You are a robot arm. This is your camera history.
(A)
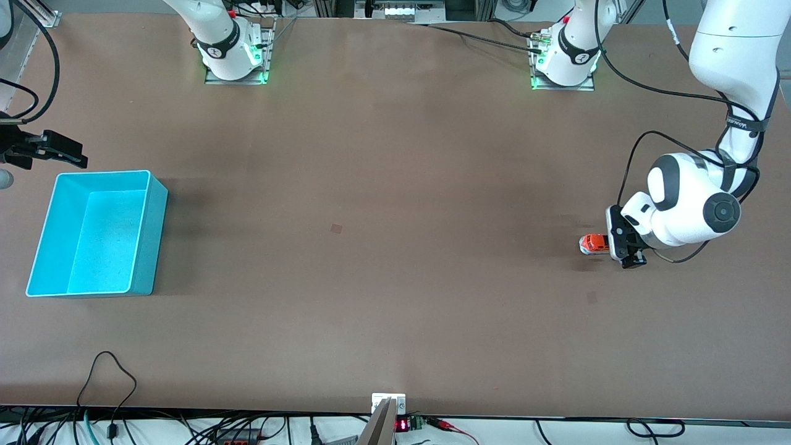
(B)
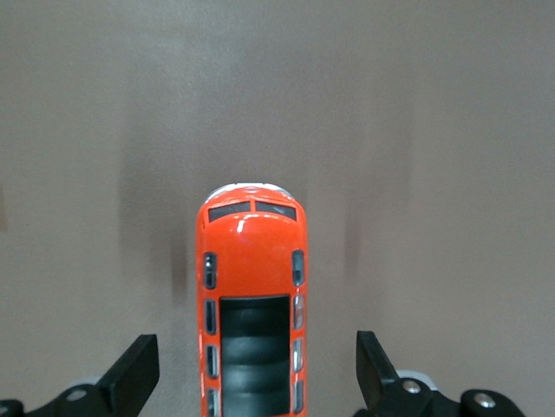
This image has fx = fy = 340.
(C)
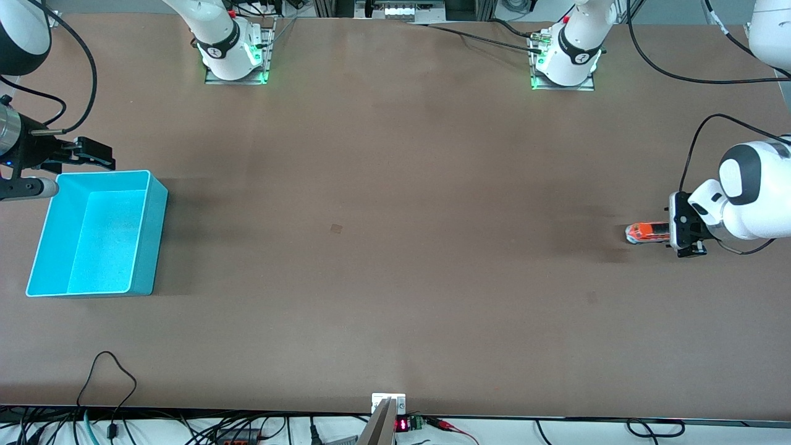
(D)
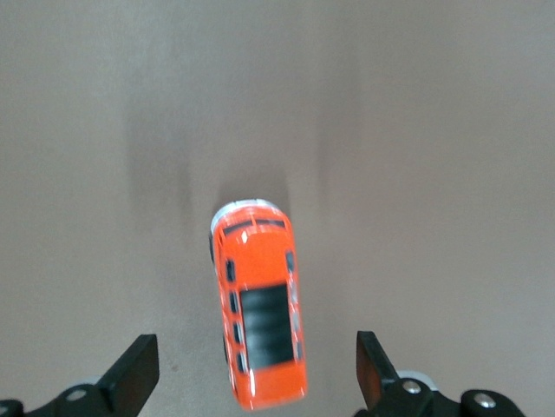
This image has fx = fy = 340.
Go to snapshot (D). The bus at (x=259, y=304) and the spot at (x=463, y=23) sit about 0.261 meters from each other.
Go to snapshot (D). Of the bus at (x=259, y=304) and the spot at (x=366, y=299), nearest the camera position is the bus at (x=259, y=304).
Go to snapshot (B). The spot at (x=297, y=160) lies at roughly 0.180 meters from the camera.
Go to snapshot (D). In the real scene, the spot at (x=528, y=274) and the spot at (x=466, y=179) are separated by 0.109 meters, point to point.
